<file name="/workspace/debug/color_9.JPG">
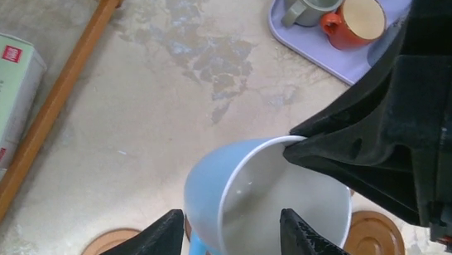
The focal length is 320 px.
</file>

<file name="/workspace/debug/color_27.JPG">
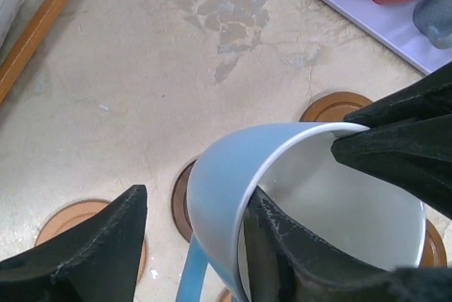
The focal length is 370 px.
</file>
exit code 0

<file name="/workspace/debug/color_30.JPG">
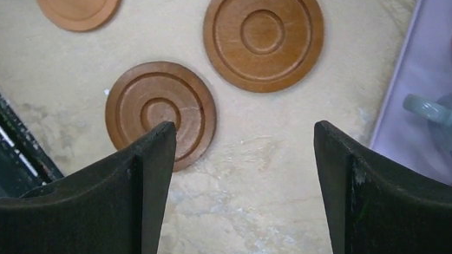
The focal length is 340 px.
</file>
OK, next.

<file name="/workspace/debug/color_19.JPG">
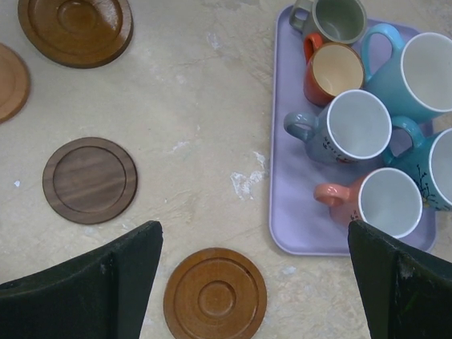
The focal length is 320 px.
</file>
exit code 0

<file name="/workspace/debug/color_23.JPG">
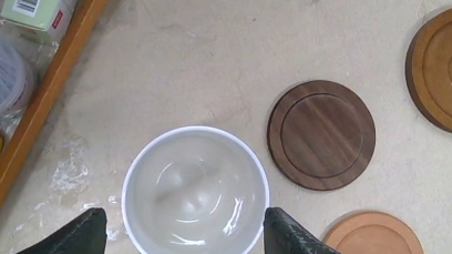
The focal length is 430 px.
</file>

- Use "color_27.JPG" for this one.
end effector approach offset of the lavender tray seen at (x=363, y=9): 11.3in.
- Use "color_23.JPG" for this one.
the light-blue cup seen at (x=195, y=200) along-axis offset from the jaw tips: 4.4in.
